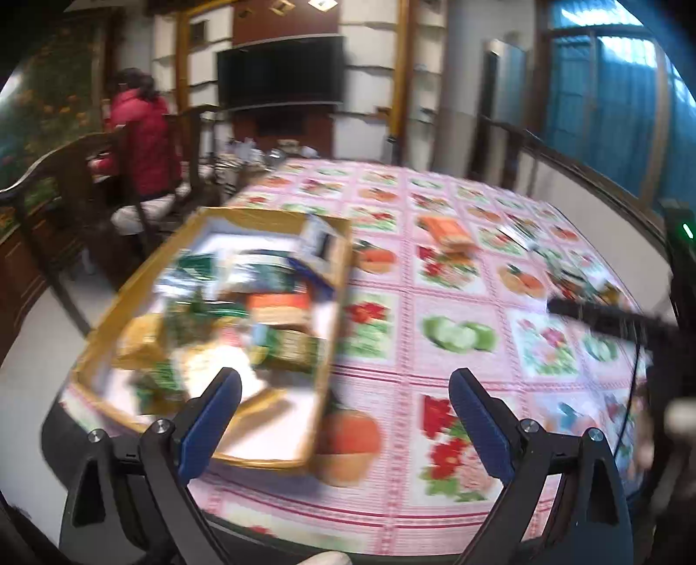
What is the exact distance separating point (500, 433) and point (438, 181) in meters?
0.700

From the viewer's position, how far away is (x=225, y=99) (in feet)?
6.091

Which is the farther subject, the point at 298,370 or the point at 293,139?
the point at 293,139

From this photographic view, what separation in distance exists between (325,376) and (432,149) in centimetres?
237.3

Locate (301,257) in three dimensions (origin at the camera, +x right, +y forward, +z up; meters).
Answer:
(-0.044, 0.268, 0.037)

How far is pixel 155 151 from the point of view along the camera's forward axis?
2.963 feet

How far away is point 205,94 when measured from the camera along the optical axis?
1895 mm

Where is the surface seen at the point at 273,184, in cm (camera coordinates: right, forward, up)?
(-15.9, 54.8, 24.6)

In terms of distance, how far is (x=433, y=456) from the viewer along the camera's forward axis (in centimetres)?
16.7

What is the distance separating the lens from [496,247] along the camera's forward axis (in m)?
0.404

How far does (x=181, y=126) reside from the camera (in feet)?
2.990

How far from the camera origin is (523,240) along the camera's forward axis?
42.0 centimetres

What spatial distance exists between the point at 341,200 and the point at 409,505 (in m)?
0.499

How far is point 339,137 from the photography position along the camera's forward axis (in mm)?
2182

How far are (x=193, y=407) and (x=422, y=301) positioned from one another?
264 millimetres

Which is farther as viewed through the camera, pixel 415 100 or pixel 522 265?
pixel 415 100

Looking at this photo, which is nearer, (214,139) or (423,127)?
(214,139)
